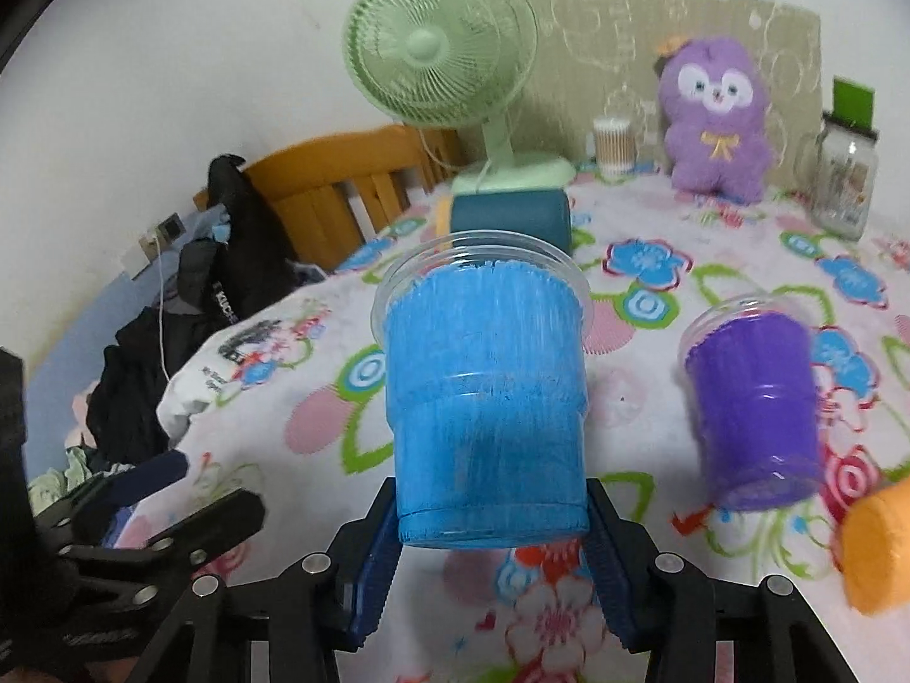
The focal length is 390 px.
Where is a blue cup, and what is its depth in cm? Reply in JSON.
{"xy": [479, 319], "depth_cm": 9.9}
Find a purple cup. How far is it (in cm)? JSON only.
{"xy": [746, 353], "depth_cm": 13.8}
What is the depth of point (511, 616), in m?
0.147
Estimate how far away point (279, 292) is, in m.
0.839
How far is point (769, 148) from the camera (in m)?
0.309
